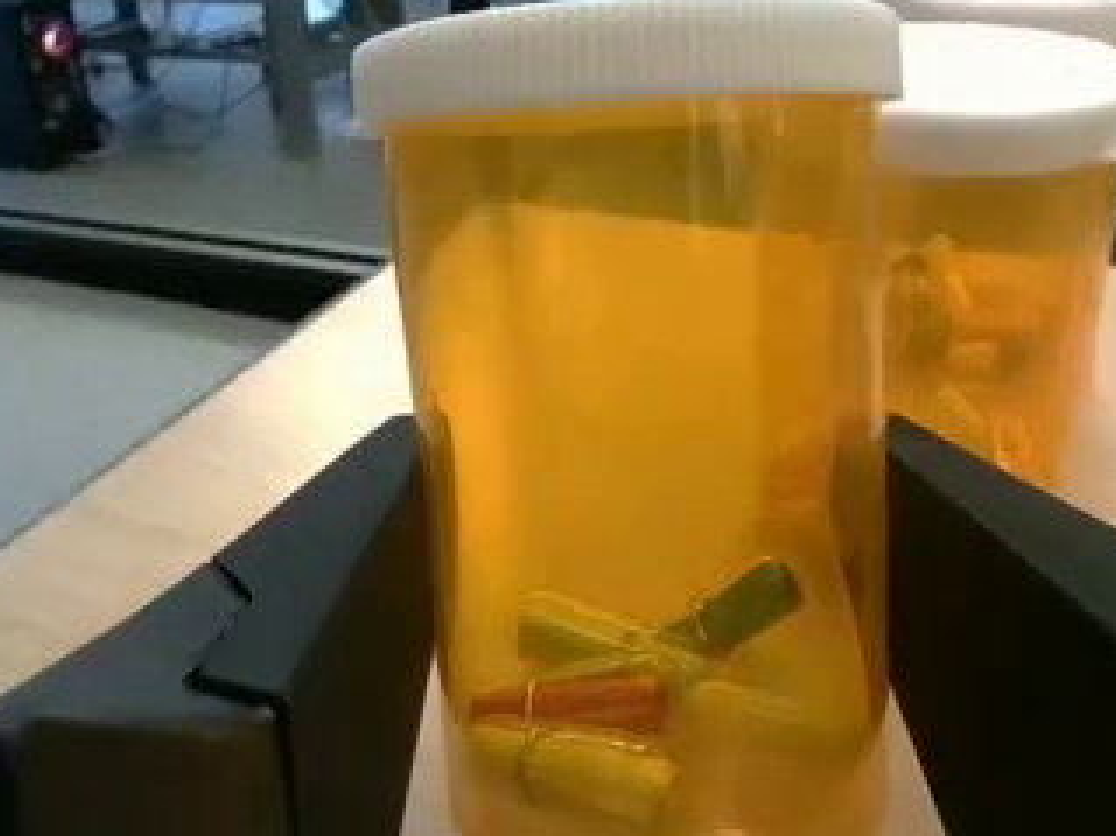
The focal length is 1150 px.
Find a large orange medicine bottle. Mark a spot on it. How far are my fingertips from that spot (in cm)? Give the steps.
Where the fingertips would meet: pixel (672, 479), depth ≈ 10.9 cm
Large orange medicine bottle: pixel (645, 449), depth ≈ 8.2 cm
Ahead = object depth - fingertip depth = 8.2 - 10.9 = -2.7 cm
Right of the fingertips ≈ -0.4 cm
Down from the fingertips ≈ -0.7 cm
Straight-line distance = √(ahead² + right² + down²) = √((-2.7)² + (-0.4)² + (-0.7)²) = 2.8 cm
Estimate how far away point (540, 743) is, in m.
0.086
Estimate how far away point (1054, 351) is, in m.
0.134
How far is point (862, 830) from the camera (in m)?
0.089
